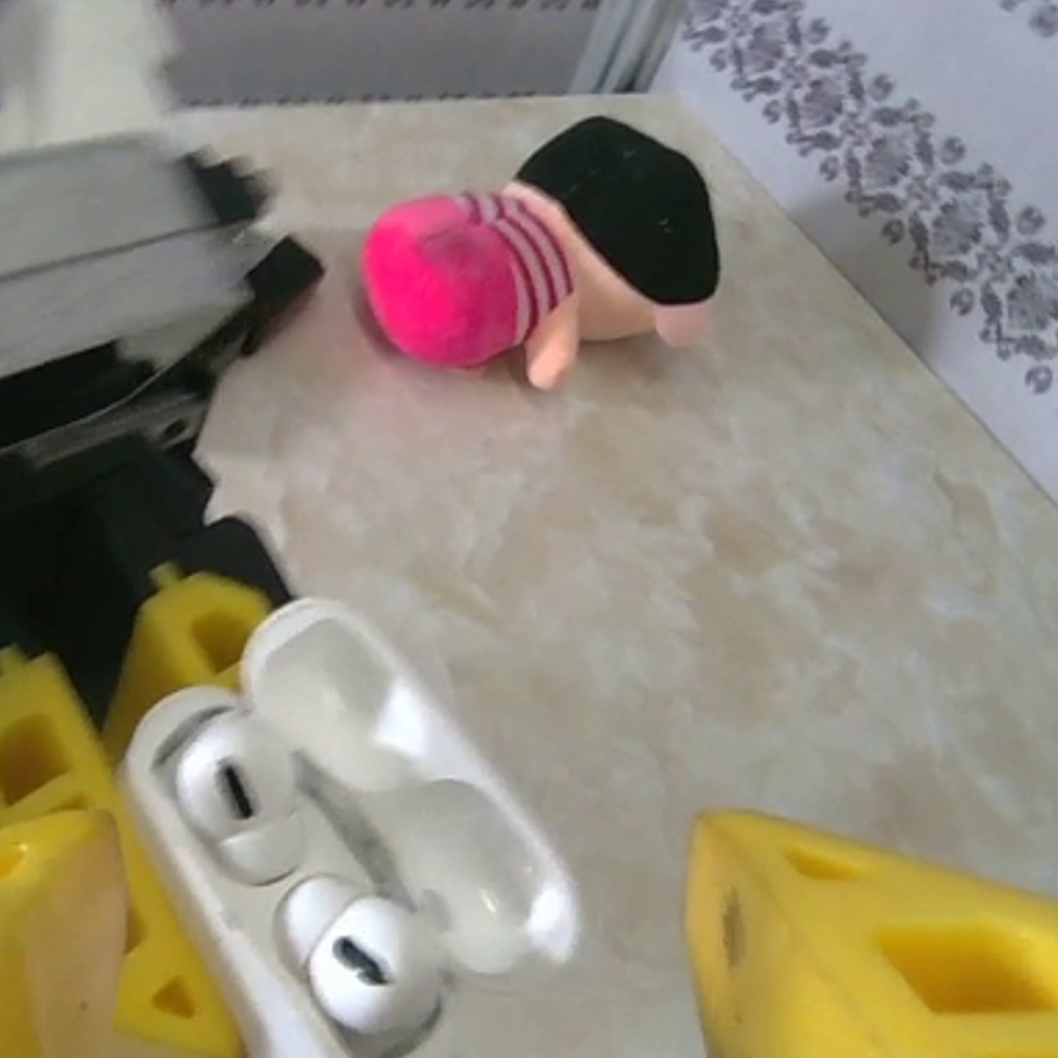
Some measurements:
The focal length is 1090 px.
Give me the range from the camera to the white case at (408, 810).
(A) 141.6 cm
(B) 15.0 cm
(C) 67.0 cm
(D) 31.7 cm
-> (B)
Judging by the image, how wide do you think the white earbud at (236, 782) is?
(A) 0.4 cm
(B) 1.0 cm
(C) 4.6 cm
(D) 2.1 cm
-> (D)
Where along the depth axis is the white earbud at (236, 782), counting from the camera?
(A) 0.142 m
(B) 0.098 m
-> (A)
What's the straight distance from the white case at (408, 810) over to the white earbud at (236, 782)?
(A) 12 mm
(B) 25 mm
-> (B)
